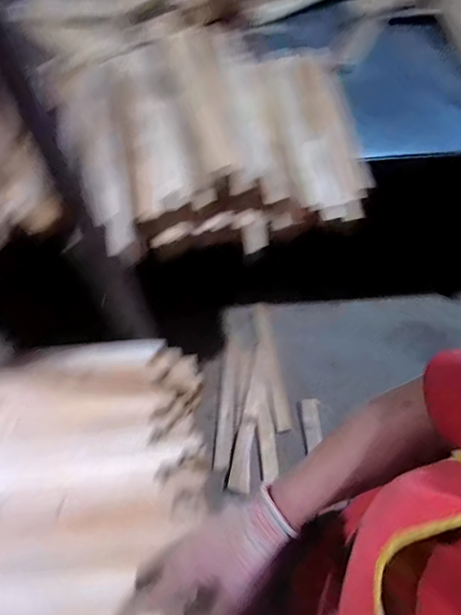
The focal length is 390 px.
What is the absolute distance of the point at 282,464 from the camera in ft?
4.42

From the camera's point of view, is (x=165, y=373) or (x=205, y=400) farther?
(x=205, y=400)

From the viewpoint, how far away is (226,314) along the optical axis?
4.862 feet

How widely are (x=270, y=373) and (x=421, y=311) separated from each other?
662 mm

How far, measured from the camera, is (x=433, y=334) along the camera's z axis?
61.49 inches

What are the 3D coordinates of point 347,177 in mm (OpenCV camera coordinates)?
(259, -288, 885)

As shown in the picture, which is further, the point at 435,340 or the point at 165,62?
the point at 435,340

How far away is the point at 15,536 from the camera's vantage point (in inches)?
19.58

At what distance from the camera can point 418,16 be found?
124.1 centimetres

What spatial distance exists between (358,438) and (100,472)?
375 mm

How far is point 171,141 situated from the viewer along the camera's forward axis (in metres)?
0.75

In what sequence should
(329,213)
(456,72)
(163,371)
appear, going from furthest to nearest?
(456,72), (329,213), (163,371)

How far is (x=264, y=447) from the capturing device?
4.482 ft

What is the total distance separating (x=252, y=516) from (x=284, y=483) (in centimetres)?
4.6

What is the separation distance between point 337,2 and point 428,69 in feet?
1.30

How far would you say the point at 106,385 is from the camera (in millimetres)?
630

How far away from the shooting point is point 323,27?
1.46m

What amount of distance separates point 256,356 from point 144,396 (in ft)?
2.89

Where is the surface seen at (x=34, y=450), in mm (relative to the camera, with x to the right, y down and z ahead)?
(-296, 216, 562)

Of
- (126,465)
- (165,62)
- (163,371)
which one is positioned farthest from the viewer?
(165,62)

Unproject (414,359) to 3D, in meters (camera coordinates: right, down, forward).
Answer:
(0.720, 0.207, 1.545)

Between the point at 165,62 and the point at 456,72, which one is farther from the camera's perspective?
the point at 456,72

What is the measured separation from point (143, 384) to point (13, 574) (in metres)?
0.30
